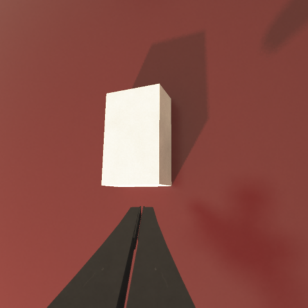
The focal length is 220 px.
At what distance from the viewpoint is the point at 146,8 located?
0.196 meters

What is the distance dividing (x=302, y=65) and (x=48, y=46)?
0.773ft

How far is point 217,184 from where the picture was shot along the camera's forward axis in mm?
146

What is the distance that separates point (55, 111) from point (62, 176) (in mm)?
65

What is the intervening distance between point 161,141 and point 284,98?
0.276 feet

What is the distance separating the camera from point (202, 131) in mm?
156

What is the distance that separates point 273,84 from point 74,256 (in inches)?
7.68

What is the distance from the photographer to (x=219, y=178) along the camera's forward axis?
0.478 feet

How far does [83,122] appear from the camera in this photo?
0.200 meters

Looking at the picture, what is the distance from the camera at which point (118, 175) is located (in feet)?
0.484

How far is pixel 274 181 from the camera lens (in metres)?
0.133

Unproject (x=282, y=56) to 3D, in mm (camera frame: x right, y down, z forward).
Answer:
(86, -65, 144)

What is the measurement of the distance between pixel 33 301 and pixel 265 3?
0.295 meters

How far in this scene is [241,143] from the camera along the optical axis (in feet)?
0.474

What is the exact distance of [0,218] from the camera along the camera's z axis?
0.219 meters

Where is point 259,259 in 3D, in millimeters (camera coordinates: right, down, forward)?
(63, 63, 129)

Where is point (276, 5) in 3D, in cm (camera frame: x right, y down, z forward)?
(8.6, -10.4, 15.2)
